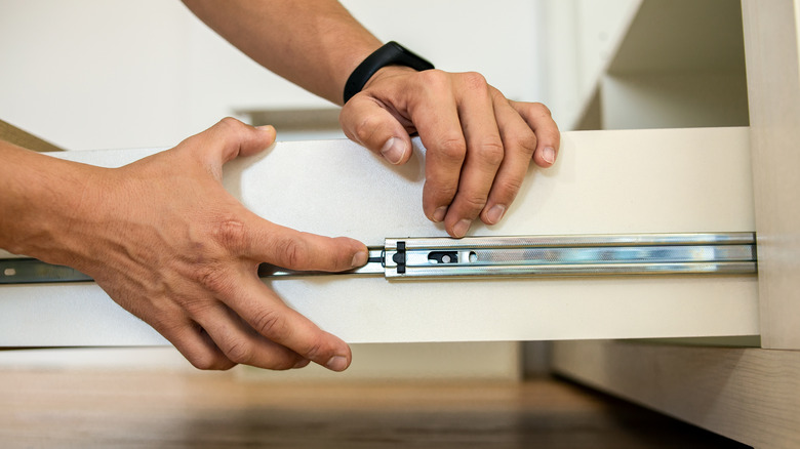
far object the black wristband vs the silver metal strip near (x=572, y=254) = black wristband
